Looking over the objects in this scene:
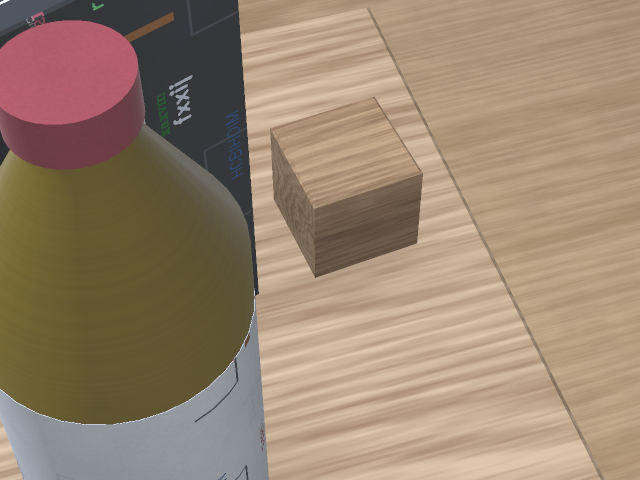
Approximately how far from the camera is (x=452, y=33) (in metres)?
1.53

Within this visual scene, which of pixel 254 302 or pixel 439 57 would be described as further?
pixel 439 57

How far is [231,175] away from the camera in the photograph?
0.41 m

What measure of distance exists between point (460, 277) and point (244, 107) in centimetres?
12.1

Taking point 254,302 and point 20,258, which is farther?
point 254,302

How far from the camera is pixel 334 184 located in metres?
0.45

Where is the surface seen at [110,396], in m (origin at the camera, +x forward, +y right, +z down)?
(0.291, -0.047, 0.035)

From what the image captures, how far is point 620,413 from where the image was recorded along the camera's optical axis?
1.21 m

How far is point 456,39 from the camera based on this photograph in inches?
59.97

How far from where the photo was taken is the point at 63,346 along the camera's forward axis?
28.2 cm

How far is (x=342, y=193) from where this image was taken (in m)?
0.44

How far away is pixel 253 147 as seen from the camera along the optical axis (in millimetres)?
513

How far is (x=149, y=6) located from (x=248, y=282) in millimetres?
83

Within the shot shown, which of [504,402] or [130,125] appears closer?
[130,125]

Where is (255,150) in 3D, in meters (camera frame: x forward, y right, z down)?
(0.512, -0.025, -0.035)

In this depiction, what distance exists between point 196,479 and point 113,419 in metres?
0.04

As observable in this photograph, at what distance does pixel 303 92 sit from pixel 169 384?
25.6 centimetres
